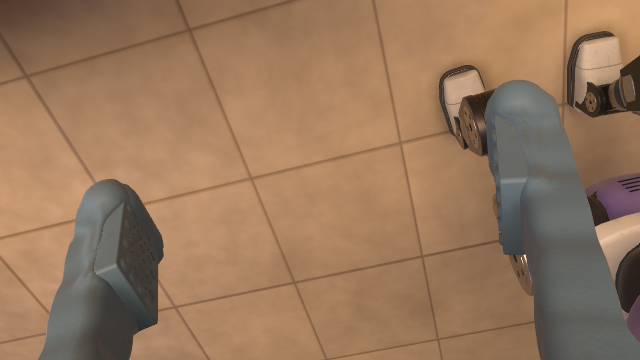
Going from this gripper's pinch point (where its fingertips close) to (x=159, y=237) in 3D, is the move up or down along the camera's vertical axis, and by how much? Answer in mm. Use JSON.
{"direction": "down", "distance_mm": 20}

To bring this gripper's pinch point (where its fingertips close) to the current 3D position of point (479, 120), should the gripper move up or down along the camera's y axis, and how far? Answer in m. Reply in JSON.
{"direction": "up", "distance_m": 0.109}

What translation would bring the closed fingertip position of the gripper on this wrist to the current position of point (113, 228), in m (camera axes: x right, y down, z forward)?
(-0.050, 0.015, -0.019)

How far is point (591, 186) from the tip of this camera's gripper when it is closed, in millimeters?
870

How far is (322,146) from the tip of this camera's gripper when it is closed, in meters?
1.175

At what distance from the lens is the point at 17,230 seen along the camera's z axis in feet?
4.764

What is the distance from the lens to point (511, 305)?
66.41 inches

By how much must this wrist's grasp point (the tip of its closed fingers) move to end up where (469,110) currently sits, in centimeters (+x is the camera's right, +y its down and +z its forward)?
(29.1, -13.2, 74.6)

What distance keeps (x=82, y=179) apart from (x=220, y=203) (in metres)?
0.407

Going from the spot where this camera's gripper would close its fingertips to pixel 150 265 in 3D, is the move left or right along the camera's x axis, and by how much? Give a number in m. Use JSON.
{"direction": "left", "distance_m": 0.044}

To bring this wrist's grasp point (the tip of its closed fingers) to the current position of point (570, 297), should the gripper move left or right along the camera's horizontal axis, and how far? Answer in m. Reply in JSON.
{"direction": "right", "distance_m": 0.040}

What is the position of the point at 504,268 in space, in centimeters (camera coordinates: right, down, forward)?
(63.9, 30.6, 158.3)

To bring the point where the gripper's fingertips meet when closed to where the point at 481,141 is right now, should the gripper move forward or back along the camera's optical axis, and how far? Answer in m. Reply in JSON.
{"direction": "forward", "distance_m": 0.726}

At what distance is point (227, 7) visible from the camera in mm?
1095

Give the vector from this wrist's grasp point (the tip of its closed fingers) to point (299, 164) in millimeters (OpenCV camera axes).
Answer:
(-57, -43, 1203)

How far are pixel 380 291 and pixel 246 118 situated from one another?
80.0cm

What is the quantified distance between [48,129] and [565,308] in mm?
1438

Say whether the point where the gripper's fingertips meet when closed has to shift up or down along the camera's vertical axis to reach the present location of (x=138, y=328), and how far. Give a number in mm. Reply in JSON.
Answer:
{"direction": "down", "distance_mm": 39}

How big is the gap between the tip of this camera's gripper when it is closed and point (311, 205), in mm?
1287

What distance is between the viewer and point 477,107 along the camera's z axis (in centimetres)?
86.0
